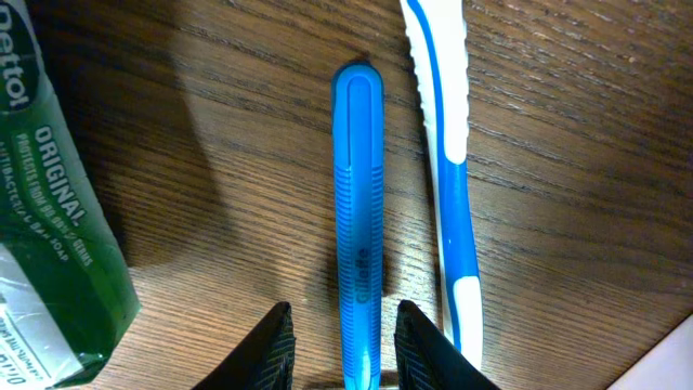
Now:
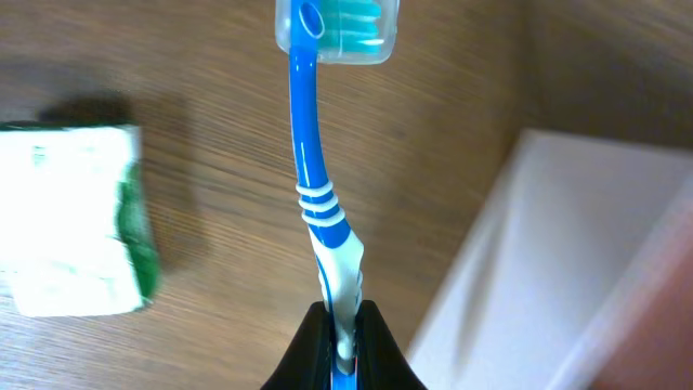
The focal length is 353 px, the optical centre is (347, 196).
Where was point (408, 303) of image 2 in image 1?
[605, 331]
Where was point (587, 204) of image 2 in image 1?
out of view
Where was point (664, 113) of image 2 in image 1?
out of view
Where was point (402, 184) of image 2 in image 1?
[676, 94]
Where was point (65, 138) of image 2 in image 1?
out of view
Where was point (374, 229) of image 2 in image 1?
[580, 195]
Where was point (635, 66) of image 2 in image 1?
out of view
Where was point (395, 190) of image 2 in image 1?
[655, 108]
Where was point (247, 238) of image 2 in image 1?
[310, 213]
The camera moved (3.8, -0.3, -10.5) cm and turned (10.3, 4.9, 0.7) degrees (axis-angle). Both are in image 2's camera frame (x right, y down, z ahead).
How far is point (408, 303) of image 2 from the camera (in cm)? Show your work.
In image 1: (605, 331)
Lens distortion: small
Without the rotation = (605, 331) rotated by (-10.3, -4.9, -0.7) degrees = (583, 396)
Parallax in x = 583 - 408 = 175 px
Pixels from centre = 583 - 347 = 236 px
Depth = (focal length · move right - pixels from centre · move ahead) / parallax = (353 · 3.8 - 236 · (-10.5)) / 175 = (1341.4 - (-2478)) / 175 = 3819.4 / 175 = 21.8 cm
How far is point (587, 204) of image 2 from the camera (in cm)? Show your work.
In image 1: out of view, so can't triangulate
Depth by eye ≈ 20.9 cm
